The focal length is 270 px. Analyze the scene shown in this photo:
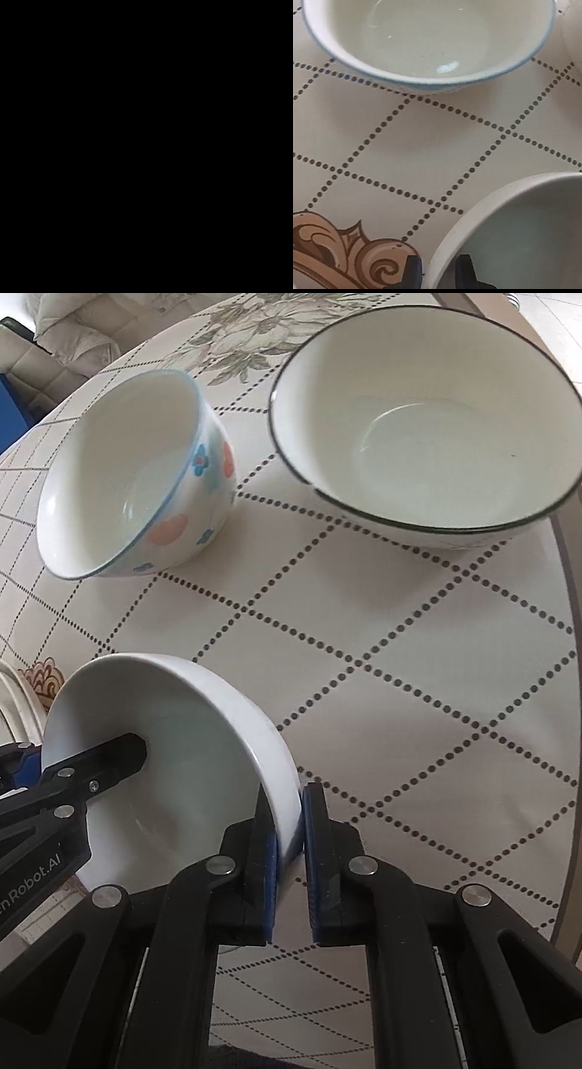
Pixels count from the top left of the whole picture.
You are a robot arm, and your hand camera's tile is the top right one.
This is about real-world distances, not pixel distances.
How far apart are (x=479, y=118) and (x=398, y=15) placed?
8.8cm

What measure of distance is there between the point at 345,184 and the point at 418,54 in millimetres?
92

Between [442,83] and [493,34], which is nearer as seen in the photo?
[442,83]

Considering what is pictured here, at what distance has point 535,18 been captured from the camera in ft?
0.369

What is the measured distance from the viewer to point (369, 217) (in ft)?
0.489

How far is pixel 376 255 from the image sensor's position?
0.482 ft

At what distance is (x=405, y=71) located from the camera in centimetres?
15.9

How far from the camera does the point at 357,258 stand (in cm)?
14.5

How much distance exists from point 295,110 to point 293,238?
83 millimetres

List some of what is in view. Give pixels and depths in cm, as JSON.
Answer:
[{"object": "blue-rimmed flowered bowl", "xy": [429, 7], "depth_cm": 16.5}, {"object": "plain white ceramic bowl", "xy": [542, 226], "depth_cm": 12.4}]

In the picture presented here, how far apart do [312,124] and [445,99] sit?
8.3 cm

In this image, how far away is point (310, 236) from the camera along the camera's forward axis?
0.472 ft

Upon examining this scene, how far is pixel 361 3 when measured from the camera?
15.9 cm

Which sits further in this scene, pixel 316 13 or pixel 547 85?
pixel 547 85

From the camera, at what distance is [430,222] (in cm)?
15.2

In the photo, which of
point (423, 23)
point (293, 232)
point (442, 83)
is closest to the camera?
point (442, 83)

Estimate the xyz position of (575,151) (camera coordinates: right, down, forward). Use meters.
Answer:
(0.094, 0.002, 0.164)

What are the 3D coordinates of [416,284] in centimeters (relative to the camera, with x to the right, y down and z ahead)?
(-0.8, 5.1, 8.7)
